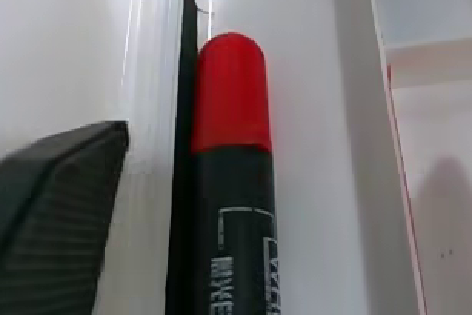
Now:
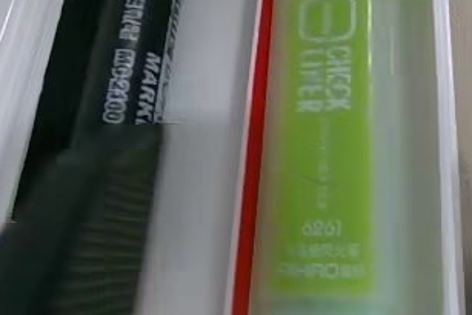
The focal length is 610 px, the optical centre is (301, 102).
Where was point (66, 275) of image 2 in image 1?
on the gripper
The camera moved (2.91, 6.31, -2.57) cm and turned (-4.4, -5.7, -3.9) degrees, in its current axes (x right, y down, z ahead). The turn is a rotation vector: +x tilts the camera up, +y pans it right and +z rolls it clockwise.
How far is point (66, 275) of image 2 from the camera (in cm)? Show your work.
Match in image 1: it moves with the camera, so can't triangulate
Depth ≈ 6.3 cm
